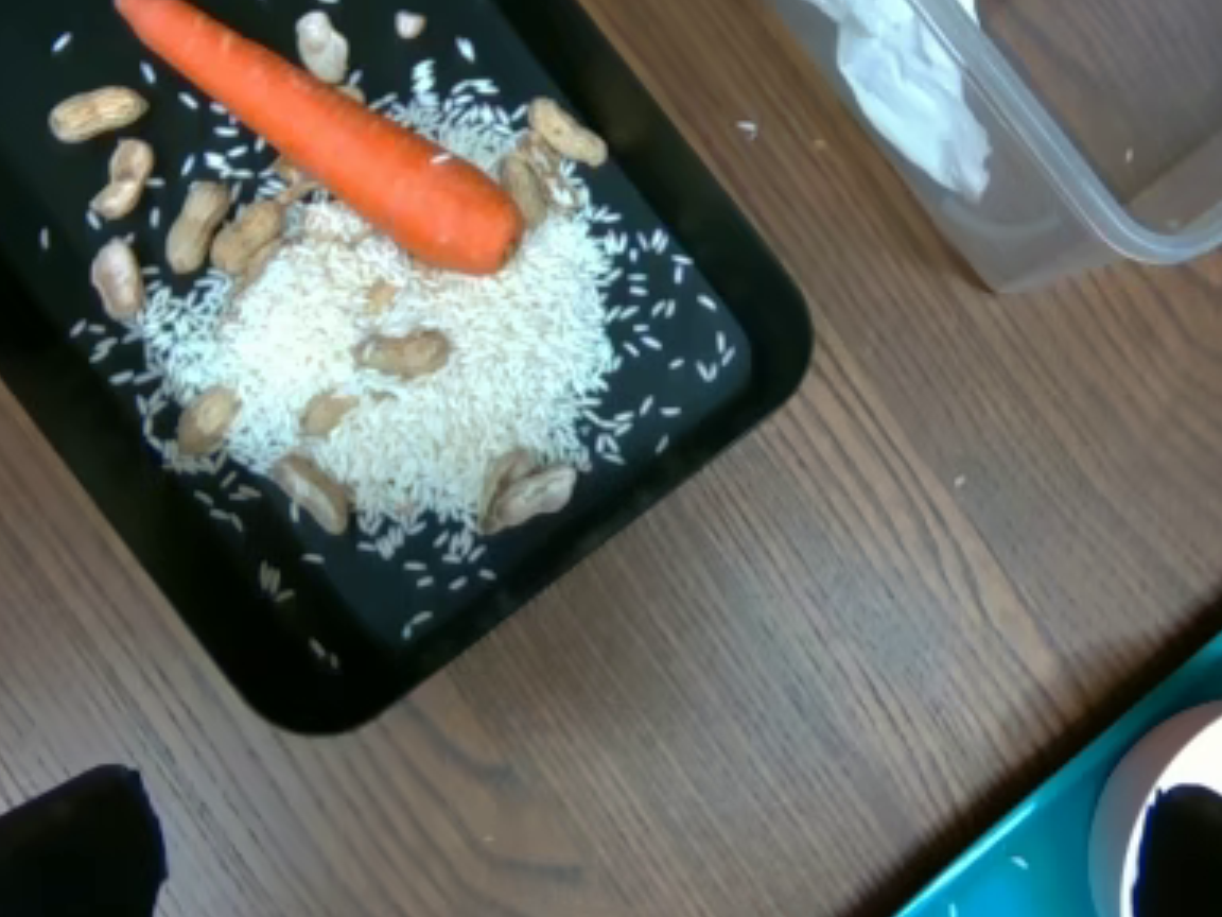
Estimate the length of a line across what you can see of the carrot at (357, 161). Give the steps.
True size ~ 12.5 cm
Edge pixels: (139, 37), (512, 249)
Size in pixels = sqrt((512 - 139)**2 + (249 - 37)**2) = 429 px
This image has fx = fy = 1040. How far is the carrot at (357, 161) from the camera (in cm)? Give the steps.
Distance from the camera = focal length * true size / size in pixels = 1040 * 12.5 / 429 = 30.3 cm
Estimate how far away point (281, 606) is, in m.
0.308
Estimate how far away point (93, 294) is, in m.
0.309
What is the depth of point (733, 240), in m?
0.304
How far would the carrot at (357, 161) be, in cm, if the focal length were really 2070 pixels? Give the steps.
Distance from the camera = focal length * true size / size in pixels = 2070 * 12.5 / 429 = 60.3 cm
